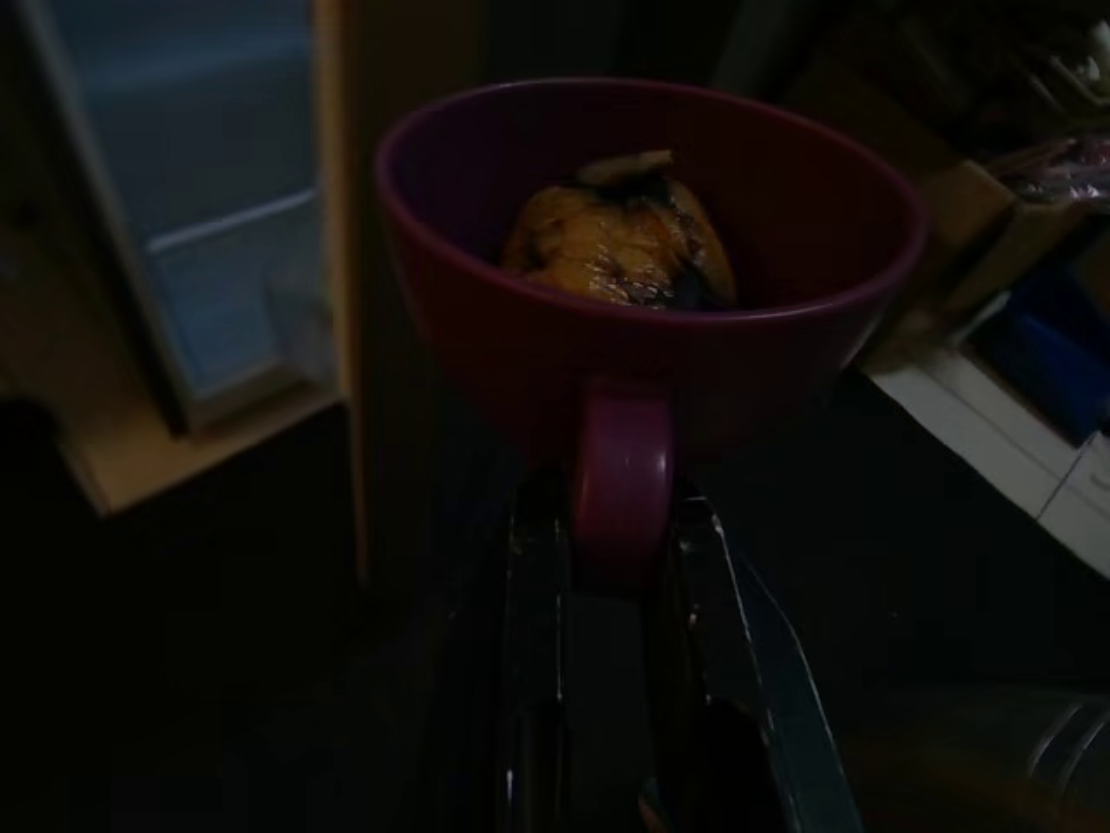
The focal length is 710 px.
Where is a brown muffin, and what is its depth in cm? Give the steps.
Position in the image: (618, 236)
Opposite edges: (512, 229), (715, 229)
Size in pixels = 715 - 512 = 203 px
Physical size ≈ 4.4 cm
Depth = focal length · physical size / size in pixels = 710 · 4.4 / 203 = 15.4 cm
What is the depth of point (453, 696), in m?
0.068
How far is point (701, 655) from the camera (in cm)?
7.0
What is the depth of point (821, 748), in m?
0.065
